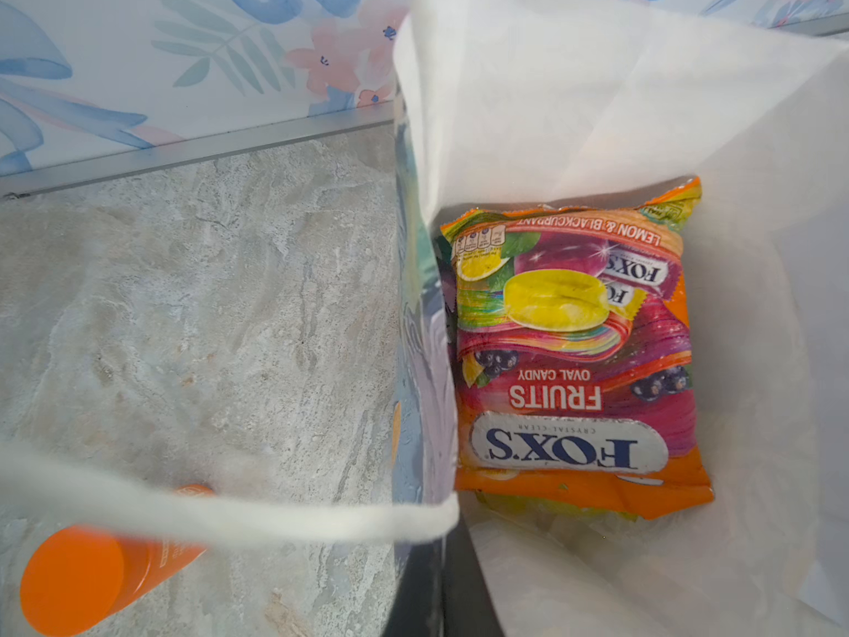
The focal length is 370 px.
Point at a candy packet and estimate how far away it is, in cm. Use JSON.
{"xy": [574, 375], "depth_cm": 18.7}
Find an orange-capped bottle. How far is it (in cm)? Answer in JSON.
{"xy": [92, 571], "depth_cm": 19.8}
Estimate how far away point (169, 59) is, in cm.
31.3
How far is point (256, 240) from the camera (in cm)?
35.5
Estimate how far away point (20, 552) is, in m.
0.287
